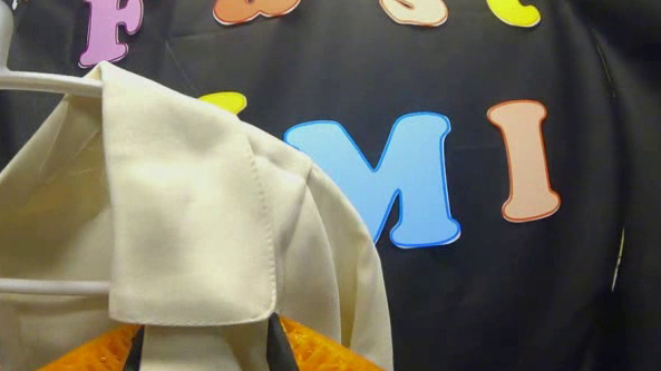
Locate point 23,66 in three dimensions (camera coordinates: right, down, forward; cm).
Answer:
(-91.7, -42.9, 73.8)

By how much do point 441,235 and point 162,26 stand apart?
907 millimetres

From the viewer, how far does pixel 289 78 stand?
77.0 cm

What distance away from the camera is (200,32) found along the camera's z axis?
0.787m

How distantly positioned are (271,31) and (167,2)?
0.340m

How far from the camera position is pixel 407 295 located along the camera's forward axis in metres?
0.739

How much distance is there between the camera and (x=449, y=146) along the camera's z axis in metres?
0.751

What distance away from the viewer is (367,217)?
2.447 ft

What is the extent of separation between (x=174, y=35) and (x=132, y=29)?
138 millimetres

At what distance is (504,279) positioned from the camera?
738 millimetres

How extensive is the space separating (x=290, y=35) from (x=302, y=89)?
168mm

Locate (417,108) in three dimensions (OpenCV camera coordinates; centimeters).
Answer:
(20.0, -18.4, 76.1)

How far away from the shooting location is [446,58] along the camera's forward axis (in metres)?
0.773

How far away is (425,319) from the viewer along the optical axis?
0.737m

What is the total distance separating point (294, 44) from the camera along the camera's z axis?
0.782 m

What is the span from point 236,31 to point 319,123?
1.121 ft

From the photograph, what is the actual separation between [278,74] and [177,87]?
0.804 feet

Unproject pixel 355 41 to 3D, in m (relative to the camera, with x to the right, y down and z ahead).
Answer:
(0.077, -0.375, 0.782)
